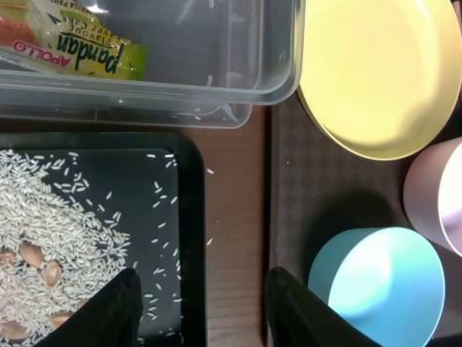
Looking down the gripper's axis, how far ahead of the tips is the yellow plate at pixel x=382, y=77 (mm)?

238 mm

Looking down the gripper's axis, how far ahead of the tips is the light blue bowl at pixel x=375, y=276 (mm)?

156 mm

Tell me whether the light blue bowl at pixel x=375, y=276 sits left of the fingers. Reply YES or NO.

NO

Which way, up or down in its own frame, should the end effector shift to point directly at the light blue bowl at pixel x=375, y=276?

down

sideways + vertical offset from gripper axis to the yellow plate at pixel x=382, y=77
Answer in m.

right by 0.176 m, up by 0.024 m

